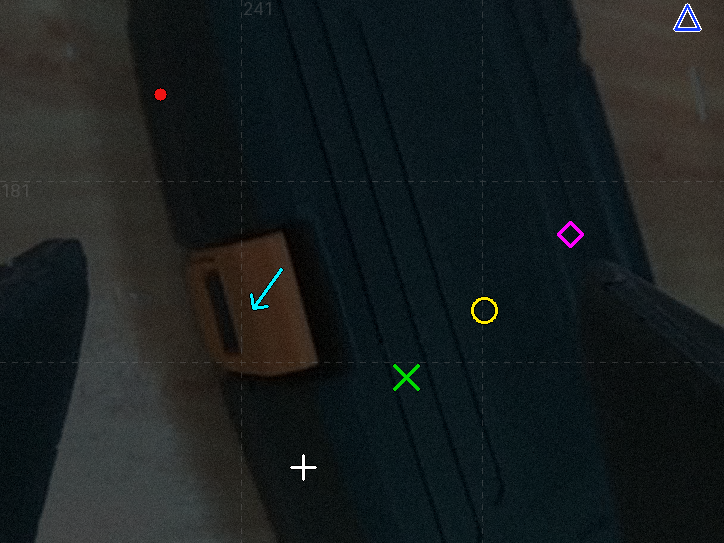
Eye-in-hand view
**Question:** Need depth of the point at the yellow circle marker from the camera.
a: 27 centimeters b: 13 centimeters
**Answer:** a

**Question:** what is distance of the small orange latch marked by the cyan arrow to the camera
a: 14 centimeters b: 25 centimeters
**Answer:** b

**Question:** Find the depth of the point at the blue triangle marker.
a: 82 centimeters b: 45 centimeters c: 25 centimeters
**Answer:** b

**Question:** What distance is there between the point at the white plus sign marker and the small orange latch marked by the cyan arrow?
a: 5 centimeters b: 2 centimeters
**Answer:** a

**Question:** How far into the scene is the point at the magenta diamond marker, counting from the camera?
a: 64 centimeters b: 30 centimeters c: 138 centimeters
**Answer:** b

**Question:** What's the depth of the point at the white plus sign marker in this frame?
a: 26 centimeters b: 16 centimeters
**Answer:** a

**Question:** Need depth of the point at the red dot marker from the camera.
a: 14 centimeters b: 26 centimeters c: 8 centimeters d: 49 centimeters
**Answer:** b

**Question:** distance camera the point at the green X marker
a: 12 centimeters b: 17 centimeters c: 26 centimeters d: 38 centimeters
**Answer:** c

